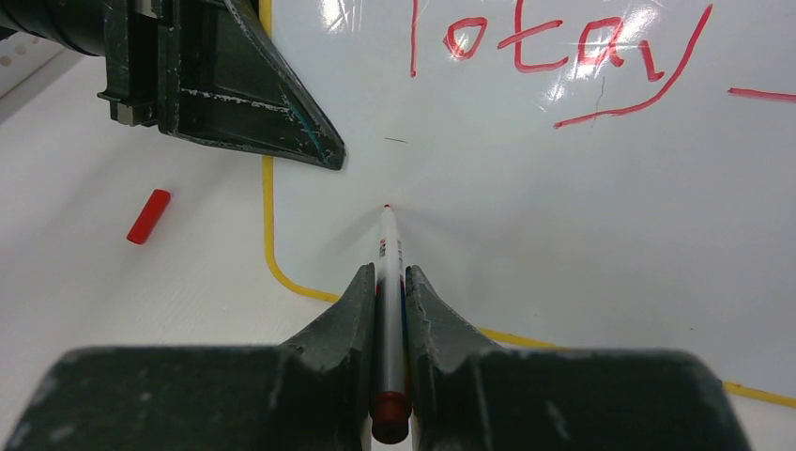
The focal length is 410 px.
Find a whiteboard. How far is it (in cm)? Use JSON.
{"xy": [598, 227], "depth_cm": 21.0}
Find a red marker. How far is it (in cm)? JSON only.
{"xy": [156, 206], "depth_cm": 30.5}
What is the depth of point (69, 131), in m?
0.343
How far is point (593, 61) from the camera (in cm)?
17.7
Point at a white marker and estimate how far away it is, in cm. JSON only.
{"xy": [390, 403], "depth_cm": 8.5}
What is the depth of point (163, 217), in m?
0.306
